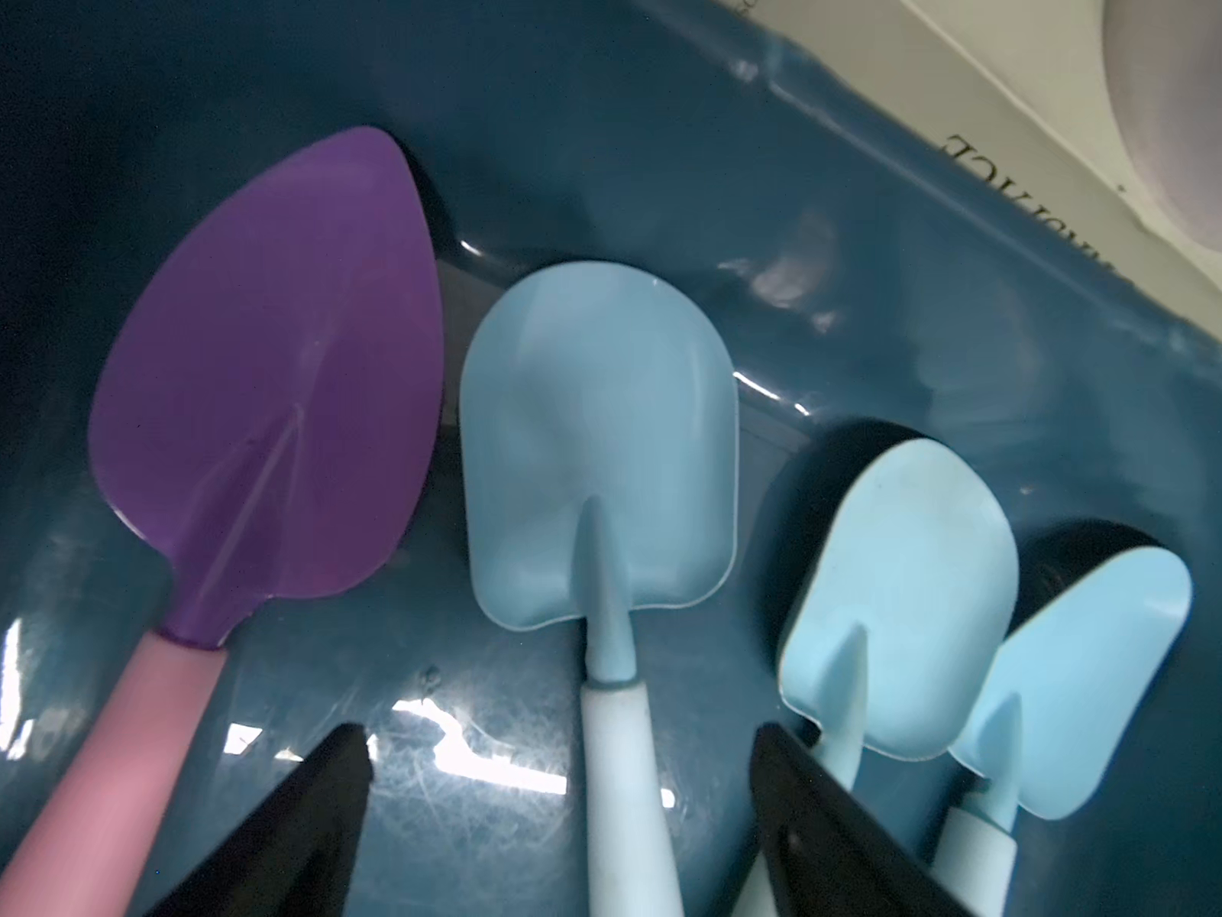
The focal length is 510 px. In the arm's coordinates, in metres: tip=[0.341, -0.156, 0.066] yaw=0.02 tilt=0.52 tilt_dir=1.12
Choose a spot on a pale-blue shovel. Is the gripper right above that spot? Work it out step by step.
Pale-blue shovel: pixel (598, 444)
Where the gripper would land: (515, 652)
Error right in the picture ≈ 0.019 m
Error up in the picture ≈ 0.054 m
Picture right, in the arm's axes = (cos(yaw), sin(yaw)) = (cos(0.02), sin(0.02)) = (1.000, 0.020)
Picture up, in the arm's axes = (-sin(yaw), cos(yaw)) = (-0.020, 1.000)
Move = error right × picture right + error up × picture up = 0.019 × (1.000, 0.020) + 0.054 × (-0.020, 1.000) = (0.018, 0.054) m
New position = tip + move = (0.341, -0.156) + (0.018, 0.054) = (0.359, -0.102) m
Distance to move = √(0.018² + 0.054²) = 0.057 m
Lined up (within 0.02 m)? 0.057 ≥ 0.02, so no
